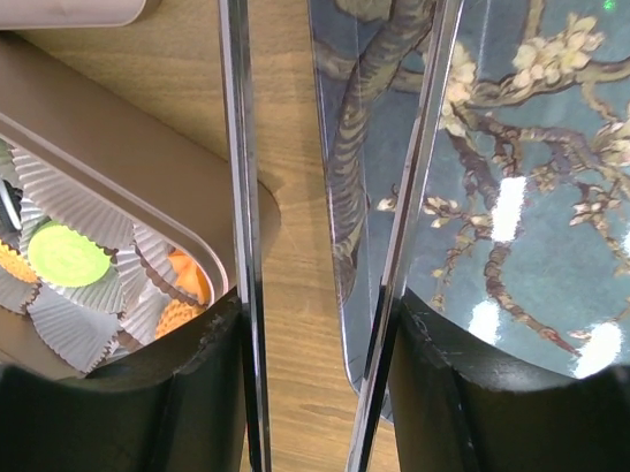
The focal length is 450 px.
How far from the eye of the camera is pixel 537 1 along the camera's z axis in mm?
135

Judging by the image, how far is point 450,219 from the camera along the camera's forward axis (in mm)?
185

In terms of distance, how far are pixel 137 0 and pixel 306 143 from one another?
8.8cm

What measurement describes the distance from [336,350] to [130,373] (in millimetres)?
194

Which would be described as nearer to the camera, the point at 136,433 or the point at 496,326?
the point at 136,433

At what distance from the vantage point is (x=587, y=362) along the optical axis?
0.647 ft

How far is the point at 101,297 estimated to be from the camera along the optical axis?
27.6cm

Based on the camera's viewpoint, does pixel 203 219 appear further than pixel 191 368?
Yes

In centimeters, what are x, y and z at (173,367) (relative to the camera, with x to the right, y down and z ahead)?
(-2.5, 2.3, 7.9)

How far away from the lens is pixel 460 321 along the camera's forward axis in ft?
0.69

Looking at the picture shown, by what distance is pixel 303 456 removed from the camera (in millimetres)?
332

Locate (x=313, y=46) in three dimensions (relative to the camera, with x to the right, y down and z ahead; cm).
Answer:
(0.0, -6.6, 15.5)

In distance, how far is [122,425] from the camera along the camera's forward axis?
0.05 meters

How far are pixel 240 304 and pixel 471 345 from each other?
0.06 meters

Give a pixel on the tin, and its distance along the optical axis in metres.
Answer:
(104, 161), 0.182 metres

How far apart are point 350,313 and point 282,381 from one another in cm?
10.1

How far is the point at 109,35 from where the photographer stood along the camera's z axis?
203 mm

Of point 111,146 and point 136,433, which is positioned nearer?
point 136,433
